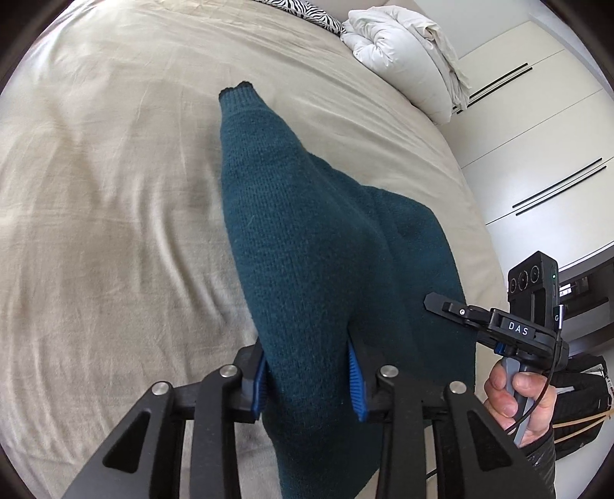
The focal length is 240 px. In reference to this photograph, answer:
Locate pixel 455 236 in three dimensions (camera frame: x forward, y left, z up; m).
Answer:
(0.412, -0.304, 0.055)

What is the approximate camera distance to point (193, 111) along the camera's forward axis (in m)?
0.15

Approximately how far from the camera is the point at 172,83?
147 mm

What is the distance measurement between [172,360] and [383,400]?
100 mm

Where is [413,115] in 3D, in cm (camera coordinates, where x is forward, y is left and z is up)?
(67.0, -38.8, 53.9)

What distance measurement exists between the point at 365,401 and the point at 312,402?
3.3 cm

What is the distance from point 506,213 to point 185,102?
175.1cm

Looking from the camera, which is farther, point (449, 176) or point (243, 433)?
point (449, 176)

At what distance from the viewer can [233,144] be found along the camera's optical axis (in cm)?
11.5

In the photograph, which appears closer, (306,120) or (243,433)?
(243,433)

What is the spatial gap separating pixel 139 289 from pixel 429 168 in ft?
1.89

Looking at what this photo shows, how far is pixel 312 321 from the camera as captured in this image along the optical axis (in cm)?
9.5

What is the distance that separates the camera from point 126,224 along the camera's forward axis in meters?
0.10

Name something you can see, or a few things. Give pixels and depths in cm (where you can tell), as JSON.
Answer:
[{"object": "zebra-print pillow", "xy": [307, 15]}, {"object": "beige bed sheet", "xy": [96, 200]}, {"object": "dark teal knitted sweater", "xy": [307, 238], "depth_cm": 10.2}, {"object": "rolled white duvet", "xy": [403, 50]}]

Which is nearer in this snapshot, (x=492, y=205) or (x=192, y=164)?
(x=192, y=164)

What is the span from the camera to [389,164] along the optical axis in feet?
1.07

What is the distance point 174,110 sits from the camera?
5.55 inches

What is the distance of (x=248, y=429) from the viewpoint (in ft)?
0.34
